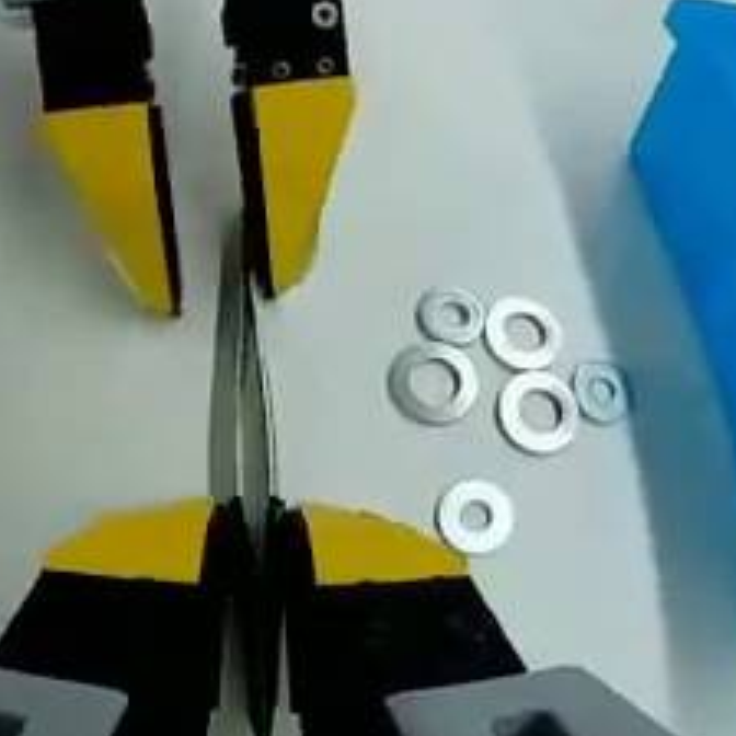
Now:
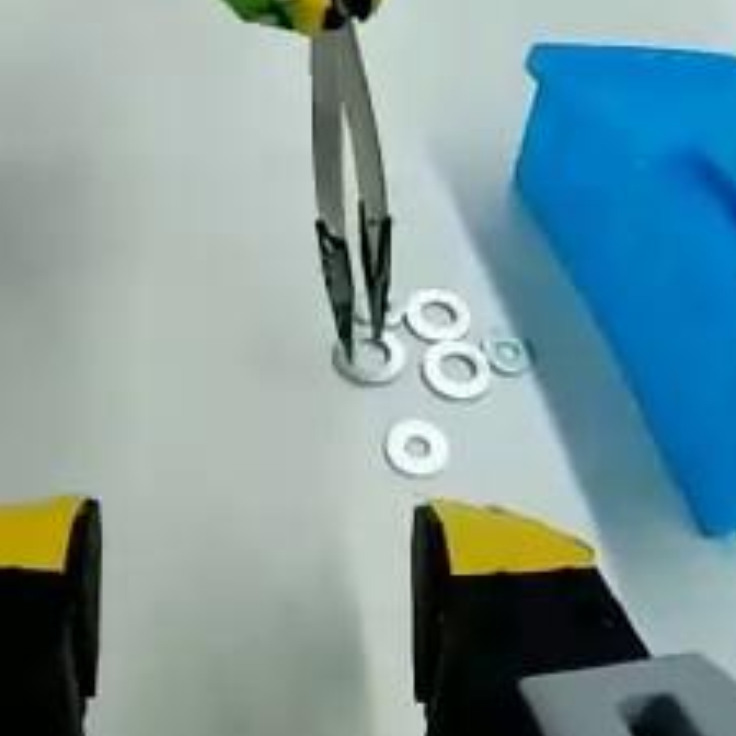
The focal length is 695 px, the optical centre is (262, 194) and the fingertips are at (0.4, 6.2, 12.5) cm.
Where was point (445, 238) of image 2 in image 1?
[543, 231]
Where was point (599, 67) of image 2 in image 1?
out of view
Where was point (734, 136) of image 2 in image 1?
out of view
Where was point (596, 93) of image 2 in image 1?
[735, 65]
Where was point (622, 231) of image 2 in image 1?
out of view
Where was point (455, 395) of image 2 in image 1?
[532, 448]
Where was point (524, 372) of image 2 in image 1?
[617, 422]
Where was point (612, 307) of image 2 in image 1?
[722, 337]
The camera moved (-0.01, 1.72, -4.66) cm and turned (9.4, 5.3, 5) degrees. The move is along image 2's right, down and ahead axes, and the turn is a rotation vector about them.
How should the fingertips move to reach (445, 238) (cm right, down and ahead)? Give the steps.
Same point in image 1: (543, 231)
Lens distortion: large, but it mostly cancels out here
Corrected for the turn = (543, 231) rotated by (-9.4, -5.3, -5) degrees = (482, 322)
Parallax in y = 322 − 238 = 84 px
Pixels from centre = 322 − 194 = 128 px
Depth = (focal length × move down − pixels from centre × move ahead) / parallax = (695 × 1.72 − 128 × (-4.66)) / 84 = (1195.4 − (-596.48)) / 84 = 1791.88 / 84 = 21.3 cm
Right of the camera ≈ 5.8 cm
Down from the camera ≈ 1.4 cm
From the fingertips = (right, down, depth) − fingertips = (5.8, 1.4, 21.3) − (0.4, 6.2, 12.5) = (5.4, -4.8, 8.8) cm
Between the fingers? no
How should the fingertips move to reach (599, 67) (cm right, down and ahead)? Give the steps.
Same point in image 1: out of view, so can't triangulate
Depth by eye ≈ 22.4 cm
Right of the camera ≈ 12.0 cm
Down from the camera ≈ -4.5 cm
From the fingertips = (right, down, depth) − fingertips = (12.0, -4.5, 22.4) − (0.4, 6.2, 12.5) = (11.6, -10.7, 9.9) cm
Between the fingers? no
